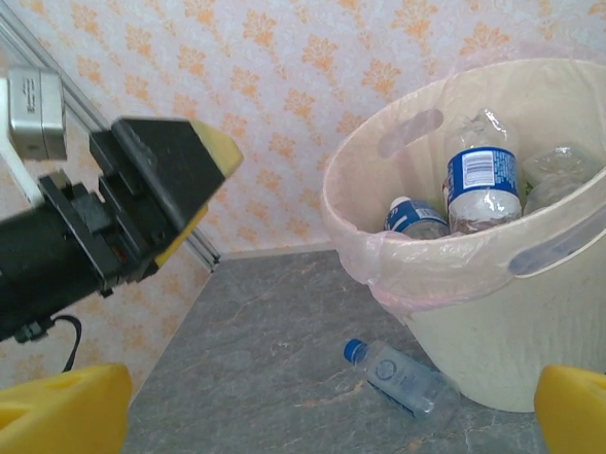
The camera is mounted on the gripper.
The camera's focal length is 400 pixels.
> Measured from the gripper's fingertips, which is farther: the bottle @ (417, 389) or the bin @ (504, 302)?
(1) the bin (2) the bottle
2
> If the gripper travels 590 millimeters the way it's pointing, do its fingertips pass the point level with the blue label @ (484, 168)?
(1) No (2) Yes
2
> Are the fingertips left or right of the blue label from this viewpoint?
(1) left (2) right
1
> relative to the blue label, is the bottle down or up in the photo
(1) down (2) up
1
